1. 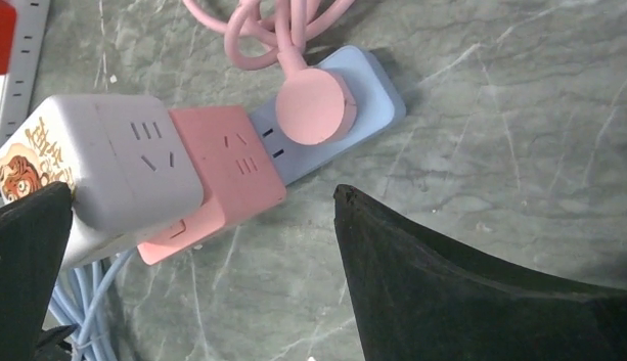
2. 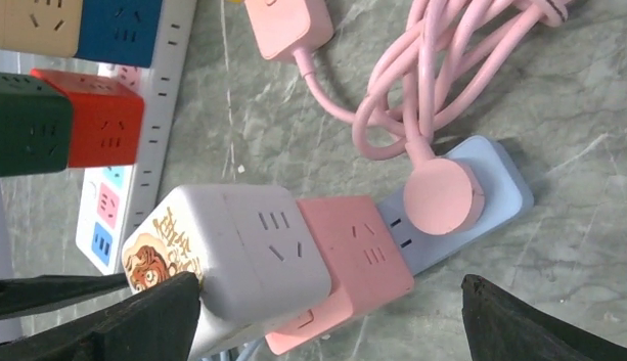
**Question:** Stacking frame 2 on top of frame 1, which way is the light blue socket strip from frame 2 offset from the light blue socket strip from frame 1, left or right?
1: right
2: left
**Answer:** 1: right

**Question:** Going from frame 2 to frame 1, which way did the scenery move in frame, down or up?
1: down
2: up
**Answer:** 2: up

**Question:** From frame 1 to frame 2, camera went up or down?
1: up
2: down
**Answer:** 1: up

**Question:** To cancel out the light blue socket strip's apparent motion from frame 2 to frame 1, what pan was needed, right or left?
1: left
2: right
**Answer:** 1: left

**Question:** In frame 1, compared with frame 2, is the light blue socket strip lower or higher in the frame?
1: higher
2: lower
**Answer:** 1: higher

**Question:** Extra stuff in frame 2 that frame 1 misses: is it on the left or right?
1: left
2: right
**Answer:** 1: left

